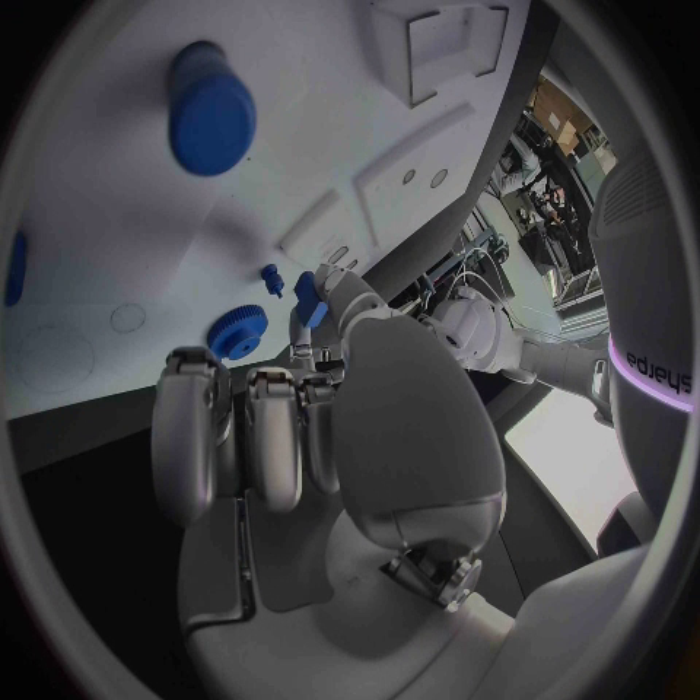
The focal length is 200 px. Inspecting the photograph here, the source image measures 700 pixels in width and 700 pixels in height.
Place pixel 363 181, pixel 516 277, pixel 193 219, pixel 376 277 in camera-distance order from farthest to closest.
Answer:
pixel 516 277 → pixel 376 277 → pixel 363 181 → pixel 193 219

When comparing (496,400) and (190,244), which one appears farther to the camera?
(496,400)

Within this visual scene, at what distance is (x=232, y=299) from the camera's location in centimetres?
13.9

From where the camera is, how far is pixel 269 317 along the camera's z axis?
0.205 metres

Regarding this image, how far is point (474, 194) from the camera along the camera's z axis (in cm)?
26.7

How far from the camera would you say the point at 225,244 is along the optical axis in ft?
0.305

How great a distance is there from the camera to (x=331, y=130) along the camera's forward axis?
7.4 centimetres

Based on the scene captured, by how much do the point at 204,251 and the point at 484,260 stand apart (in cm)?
173.3

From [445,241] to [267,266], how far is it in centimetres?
44.7

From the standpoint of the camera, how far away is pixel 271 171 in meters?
0.076

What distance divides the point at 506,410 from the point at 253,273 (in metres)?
3.338

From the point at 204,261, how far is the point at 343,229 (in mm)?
104

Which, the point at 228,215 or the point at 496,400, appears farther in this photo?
the point at 496,400

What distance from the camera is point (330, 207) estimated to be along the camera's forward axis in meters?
0.118

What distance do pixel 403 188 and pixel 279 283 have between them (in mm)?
120

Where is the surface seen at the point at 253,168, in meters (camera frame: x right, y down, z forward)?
(-0.040, -0.063, 0.066)

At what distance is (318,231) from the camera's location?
13.0 centimetres

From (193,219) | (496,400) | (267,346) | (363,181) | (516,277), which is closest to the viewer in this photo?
(193,219)

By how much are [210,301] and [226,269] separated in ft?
0.090

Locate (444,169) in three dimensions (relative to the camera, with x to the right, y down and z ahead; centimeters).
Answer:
(9.3, -13.6, 14.2)

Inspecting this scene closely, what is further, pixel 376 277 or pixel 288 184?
pixel 376 277

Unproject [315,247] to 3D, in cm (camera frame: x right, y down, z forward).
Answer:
(-2.3, -6.4, 14.4)

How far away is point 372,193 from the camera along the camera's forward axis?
12.7 centimetres
